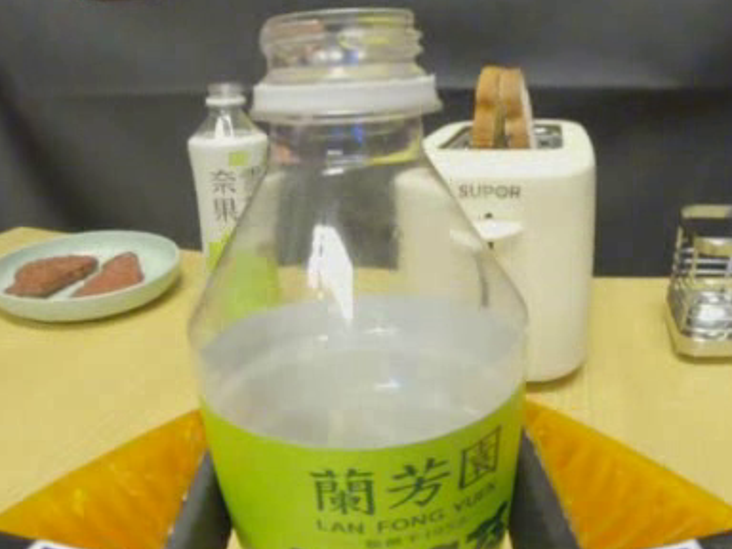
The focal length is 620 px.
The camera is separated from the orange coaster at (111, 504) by 0.104m.
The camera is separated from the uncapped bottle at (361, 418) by 0.098m.
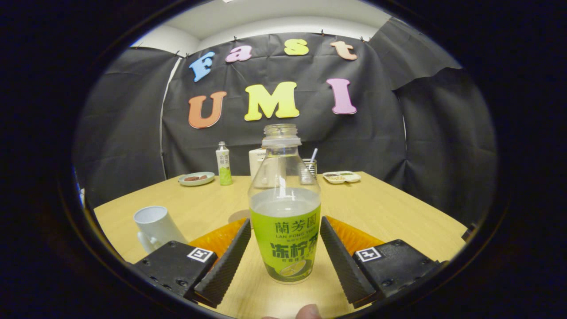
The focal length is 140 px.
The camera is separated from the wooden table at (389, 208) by 0.295m.
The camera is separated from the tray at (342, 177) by 0.581m.
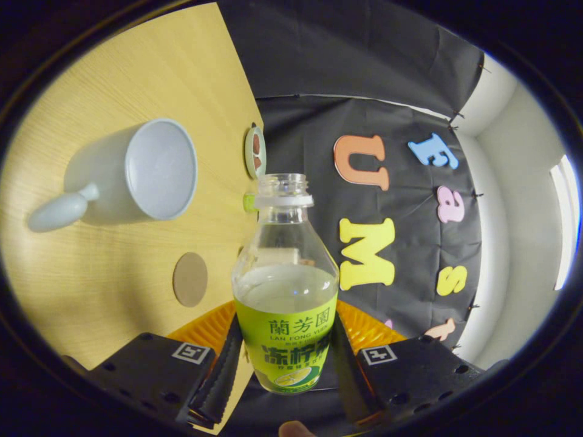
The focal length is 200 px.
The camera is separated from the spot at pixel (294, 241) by 0.100m.
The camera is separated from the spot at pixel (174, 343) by 0.061m.
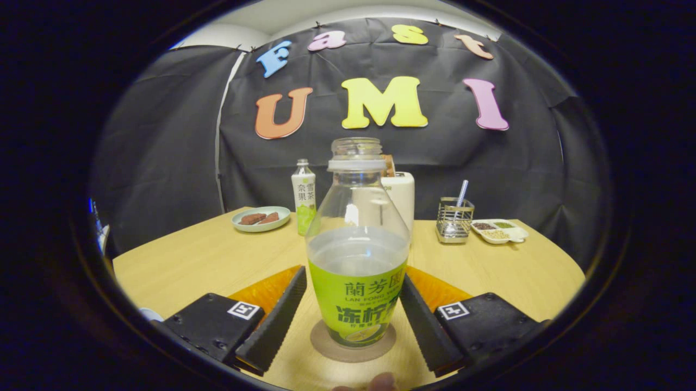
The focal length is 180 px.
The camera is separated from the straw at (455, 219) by 0.371m.
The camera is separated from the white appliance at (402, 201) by 0.351m.
